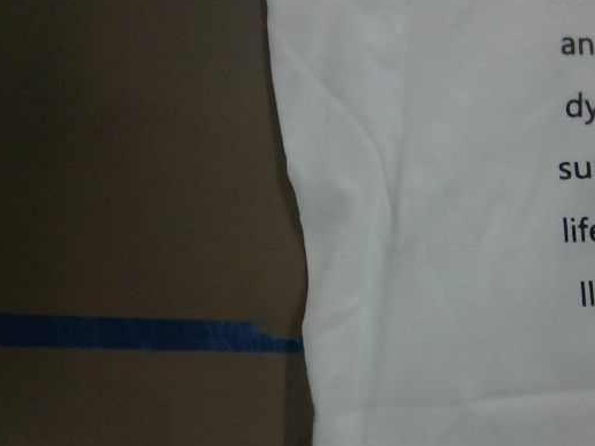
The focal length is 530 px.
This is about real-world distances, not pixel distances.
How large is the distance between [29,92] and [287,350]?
0.12 m

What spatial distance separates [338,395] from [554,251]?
8.8 centimetres

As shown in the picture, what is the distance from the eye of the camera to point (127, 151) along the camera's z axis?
0.574ft

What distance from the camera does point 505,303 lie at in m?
0.18

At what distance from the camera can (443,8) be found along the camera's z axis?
18.2 centimetres

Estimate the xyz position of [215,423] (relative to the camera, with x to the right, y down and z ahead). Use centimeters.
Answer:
(-2.6, 6.4, 16.8)

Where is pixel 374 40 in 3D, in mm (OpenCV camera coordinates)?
(26, -61, 179)

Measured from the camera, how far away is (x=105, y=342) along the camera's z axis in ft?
0.55

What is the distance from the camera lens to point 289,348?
172 mm

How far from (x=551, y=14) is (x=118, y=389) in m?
0.19

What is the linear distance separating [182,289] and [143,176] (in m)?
0.04

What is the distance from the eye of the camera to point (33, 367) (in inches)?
6.57

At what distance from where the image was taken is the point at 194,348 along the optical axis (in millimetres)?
170

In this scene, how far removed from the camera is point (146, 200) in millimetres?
174

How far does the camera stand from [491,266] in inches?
6.93

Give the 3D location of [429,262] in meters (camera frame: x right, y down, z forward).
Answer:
(0.044, 0.013, 0.175)

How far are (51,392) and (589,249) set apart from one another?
7.18 inches

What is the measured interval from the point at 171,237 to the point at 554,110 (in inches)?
5.39
